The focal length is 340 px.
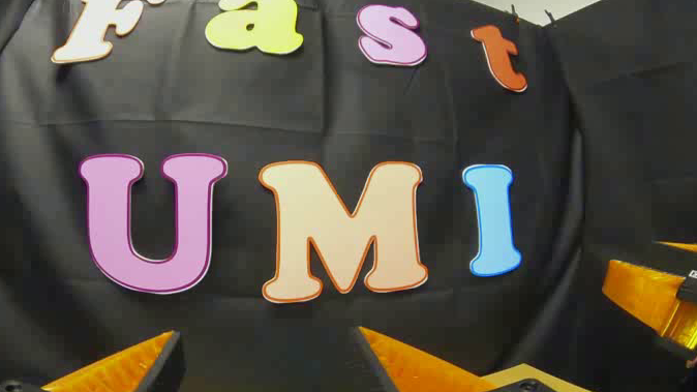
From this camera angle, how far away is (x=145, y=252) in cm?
52.1

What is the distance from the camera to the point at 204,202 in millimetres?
541

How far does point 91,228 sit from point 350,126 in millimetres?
581

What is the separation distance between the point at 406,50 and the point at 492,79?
27.4 cm

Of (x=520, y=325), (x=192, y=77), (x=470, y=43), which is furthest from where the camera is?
(x=470, y=43)

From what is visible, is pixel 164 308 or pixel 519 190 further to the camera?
pixel 519 190

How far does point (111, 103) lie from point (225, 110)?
0.26 m

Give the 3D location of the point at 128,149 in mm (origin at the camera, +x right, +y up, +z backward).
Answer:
(-422, 105, -533)

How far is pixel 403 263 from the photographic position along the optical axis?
635 mm

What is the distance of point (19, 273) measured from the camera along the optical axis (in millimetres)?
418

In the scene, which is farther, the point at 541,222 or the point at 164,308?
the point at 541,222

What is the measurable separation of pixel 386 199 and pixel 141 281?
50.7 cm

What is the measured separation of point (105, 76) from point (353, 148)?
602 millimetres

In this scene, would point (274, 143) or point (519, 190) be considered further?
point (519, 190)

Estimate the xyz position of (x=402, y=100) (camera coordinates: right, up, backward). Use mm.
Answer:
(136, 251, -749)

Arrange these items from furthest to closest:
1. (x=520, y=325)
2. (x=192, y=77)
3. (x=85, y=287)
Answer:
(x=520, y=325)
(x=192, y=77)
(x=85, y=287)

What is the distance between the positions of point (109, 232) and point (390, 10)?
101.6 centimetres

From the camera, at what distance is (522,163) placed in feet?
2.52

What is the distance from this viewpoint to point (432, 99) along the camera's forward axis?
2.529 ft

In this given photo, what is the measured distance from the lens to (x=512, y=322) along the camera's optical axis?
707mm

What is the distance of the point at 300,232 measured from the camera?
1.951 ft

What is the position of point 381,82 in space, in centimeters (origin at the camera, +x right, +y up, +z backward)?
(8.9, 30.7, -75.5)

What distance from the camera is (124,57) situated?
1.941ft
